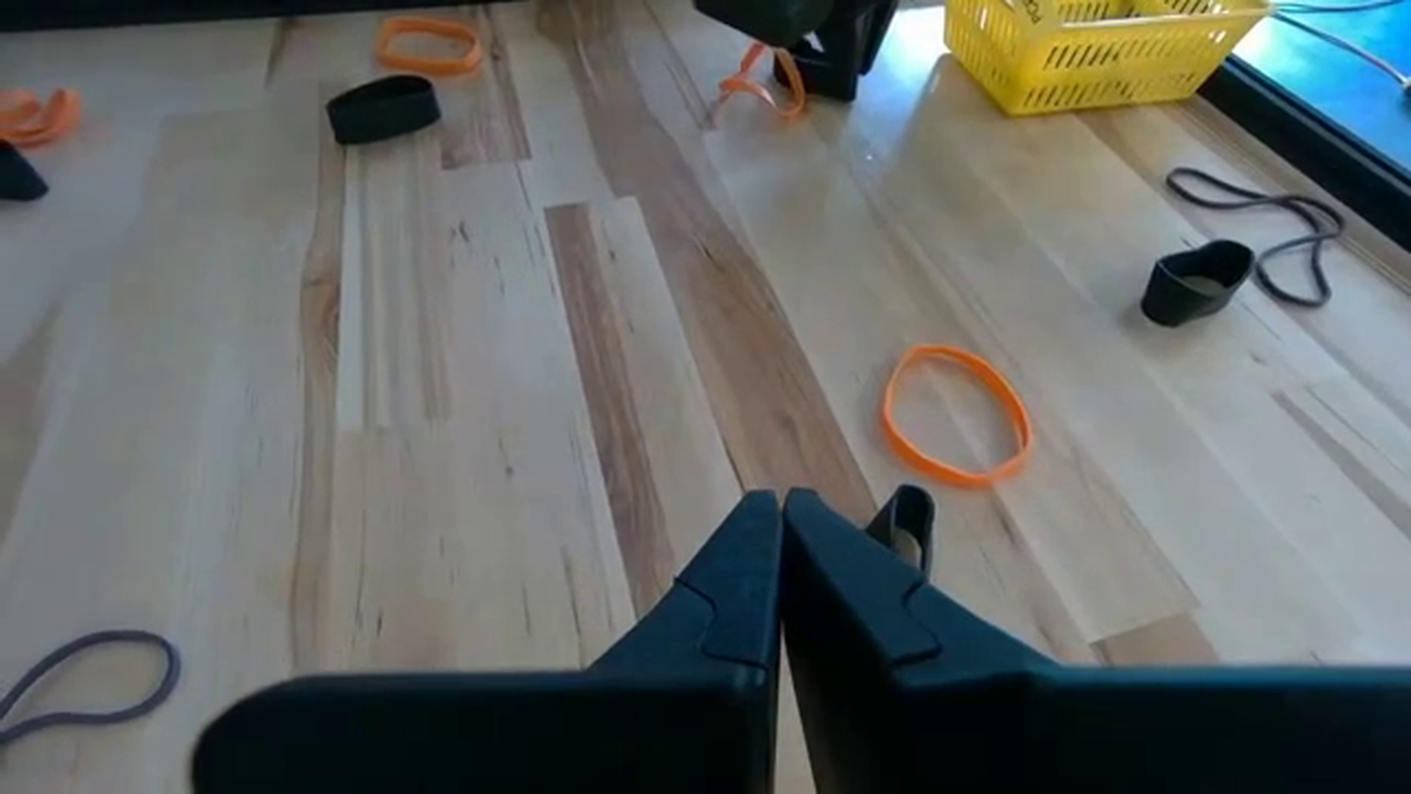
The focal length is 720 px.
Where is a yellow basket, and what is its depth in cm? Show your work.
Location: (1054, 54)
Opposite edges: (957, 57), (1222, 57)
Span in the image = 1222 − 957 = 265 px
Physical span ≈ 14.5 cm
Depth = focal length × physical span ÷ span in the image = 720 × 14.5 ÷ 265 = 39.4 cm
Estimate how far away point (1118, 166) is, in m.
0.385
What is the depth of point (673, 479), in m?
0.246
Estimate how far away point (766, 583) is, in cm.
7.3
